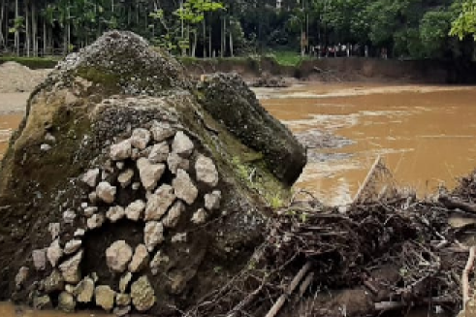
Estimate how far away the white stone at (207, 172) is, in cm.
505.1
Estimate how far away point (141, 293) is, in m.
4.73
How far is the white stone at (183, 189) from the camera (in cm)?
492.6
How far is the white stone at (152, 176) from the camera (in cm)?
497.7
